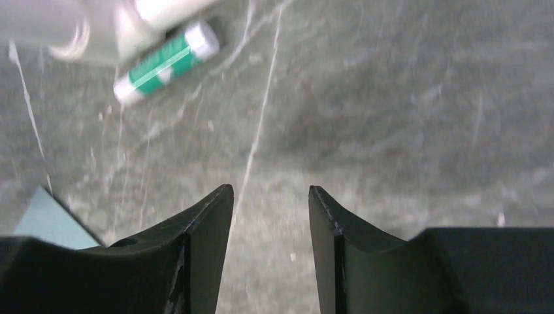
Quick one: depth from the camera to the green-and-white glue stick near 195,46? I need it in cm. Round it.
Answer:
around 17 centimeters
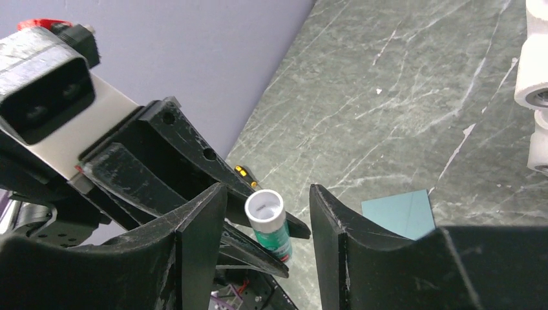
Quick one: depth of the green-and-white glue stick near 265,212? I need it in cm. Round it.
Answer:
around 15 centimeters
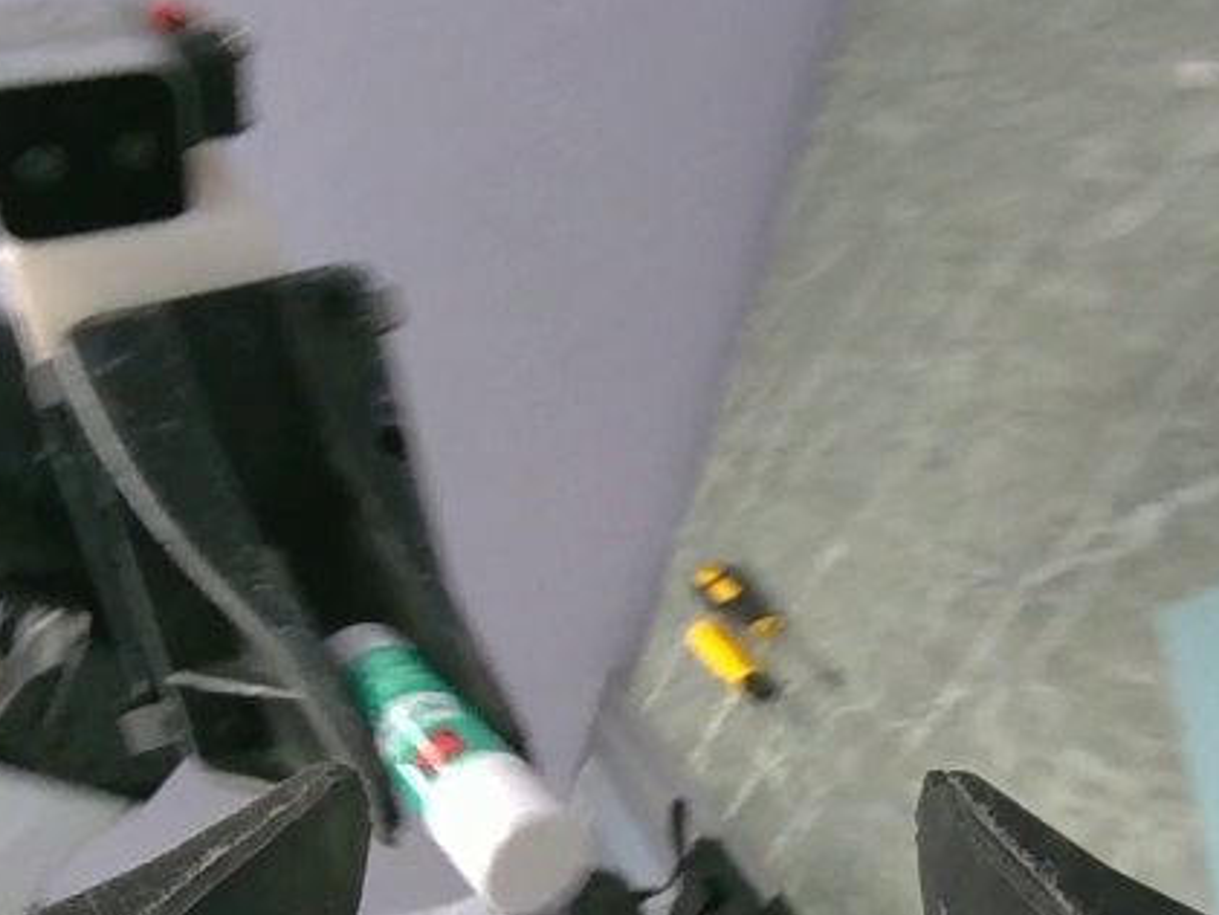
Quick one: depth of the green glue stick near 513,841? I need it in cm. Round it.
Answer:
around 20 centimeters
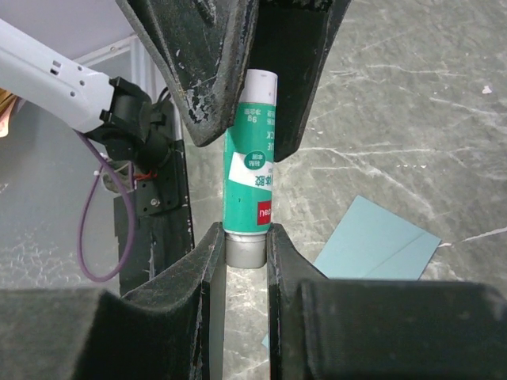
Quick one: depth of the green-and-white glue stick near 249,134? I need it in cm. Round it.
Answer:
around 12 centimeters
